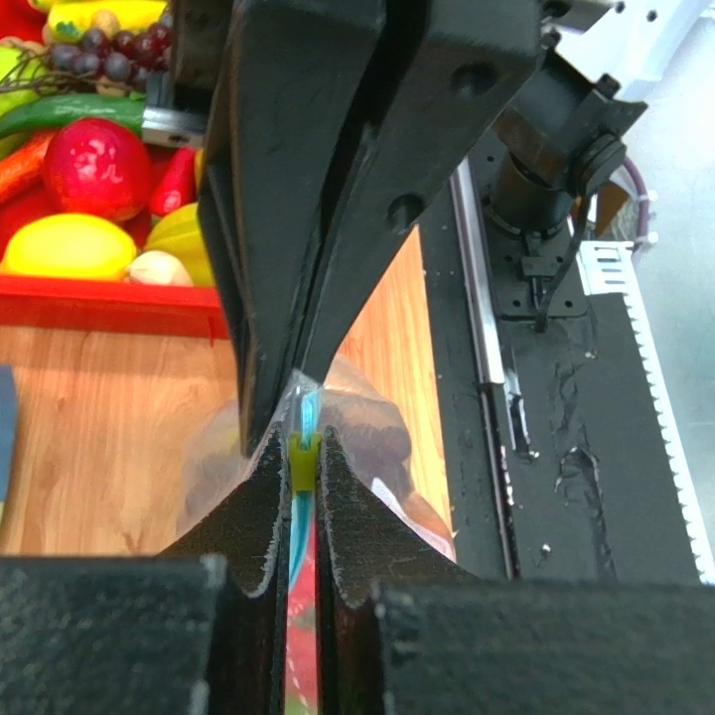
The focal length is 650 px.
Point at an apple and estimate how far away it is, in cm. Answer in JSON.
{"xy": [95, 170], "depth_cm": 44.0}
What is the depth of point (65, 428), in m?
0.431
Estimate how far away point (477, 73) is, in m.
0.108
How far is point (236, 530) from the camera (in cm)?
8.8
